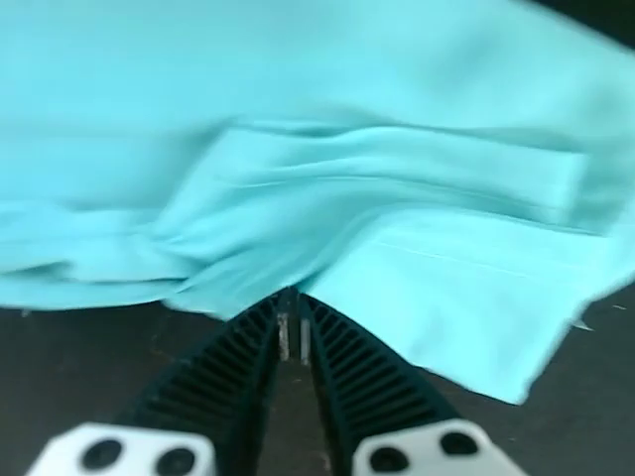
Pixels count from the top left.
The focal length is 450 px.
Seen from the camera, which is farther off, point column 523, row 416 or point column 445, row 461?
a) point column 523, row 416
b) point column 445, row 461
a
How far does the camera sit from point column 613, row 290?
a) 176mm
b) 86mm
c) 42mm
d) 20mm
a
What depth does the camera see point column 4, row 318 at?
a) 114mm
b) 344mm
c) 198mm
c
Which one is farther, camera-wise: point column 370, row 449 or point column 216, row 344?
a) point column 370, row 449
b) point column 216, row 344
b
